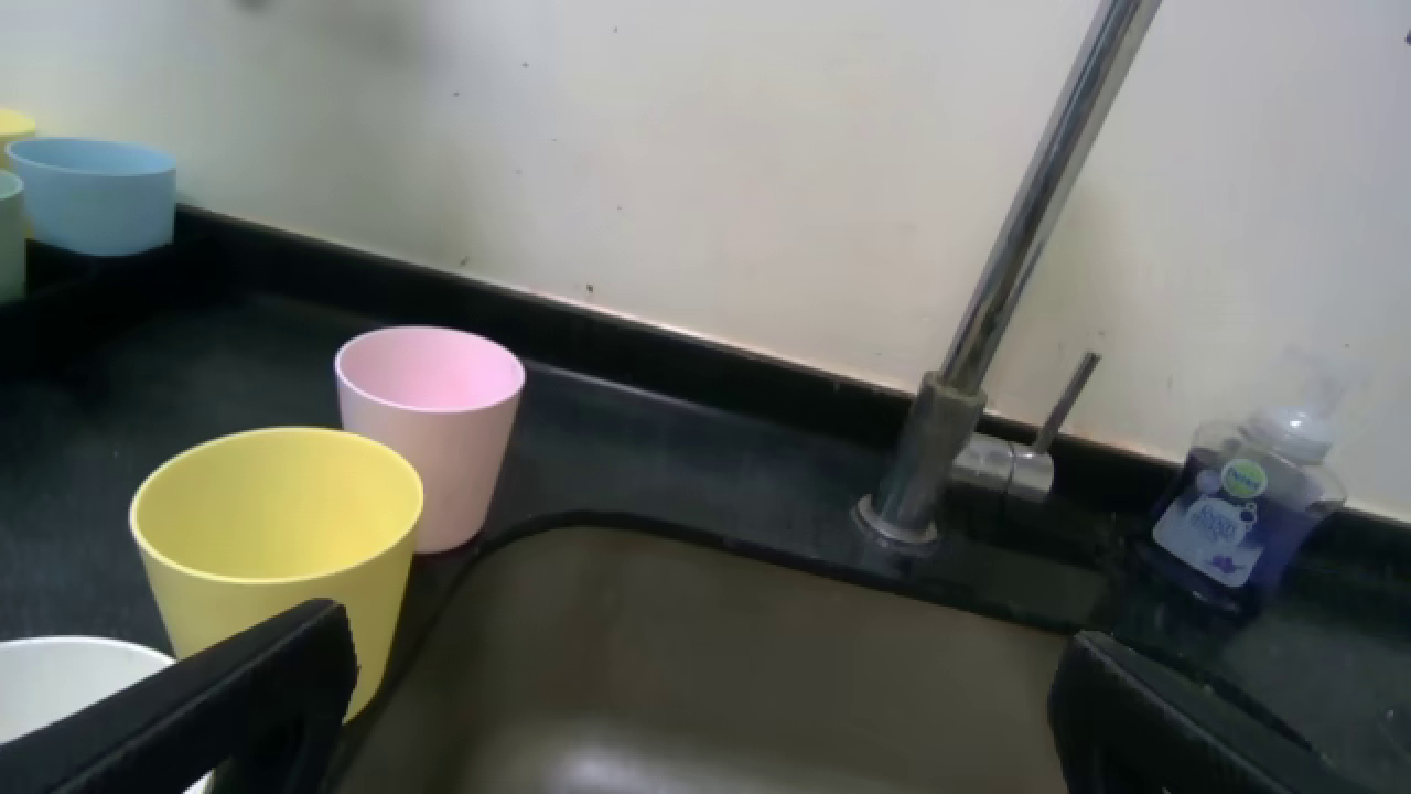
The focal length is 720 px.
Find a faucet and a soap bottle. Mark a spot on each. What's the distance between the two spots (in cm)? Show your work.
Faucet: pixel (942, 455), depth ≈ 38.5 cm
Soap bottle: pixel (1257, 492), depth ≈ 42.1 cm
Gap in the image plane ≈ 20.0 cm
Depth gap = 42.1 − 38.5 = 3.6 cm
Distance = √(gap in the image plane² + depth gap²) = √(20.0² + 3.6²) = 20.3 cm
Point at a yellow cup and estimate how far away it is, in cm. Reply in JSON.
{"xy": [276, 514], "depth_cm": 26.4}
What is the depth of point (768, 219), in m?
0.454
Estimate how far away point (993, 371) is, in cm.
48.1
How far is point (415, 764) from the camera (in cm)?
24.2
